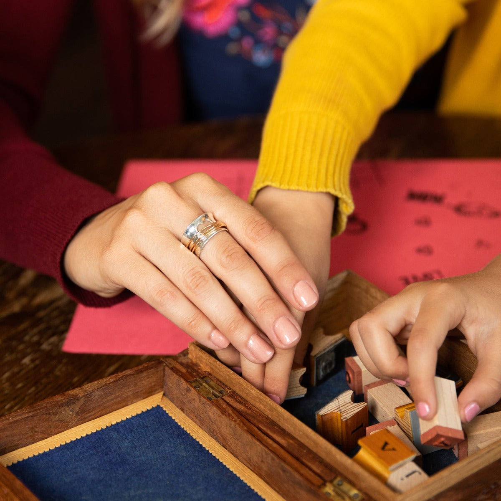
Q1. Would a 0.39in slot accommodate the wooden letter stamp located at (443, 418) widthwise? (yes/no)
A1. no

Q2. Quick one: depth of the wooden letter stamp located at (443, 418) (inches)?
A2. about 17.9in

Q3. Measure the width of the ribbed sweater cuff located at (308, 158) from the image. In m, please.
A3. about 0.084m

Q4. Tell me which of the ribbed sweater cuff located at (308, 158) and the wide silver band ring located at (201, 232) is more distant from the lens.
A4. the ribbed sweater cuff

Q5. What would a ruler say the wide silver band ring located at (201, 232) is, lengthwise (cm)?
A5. about 2.7cm

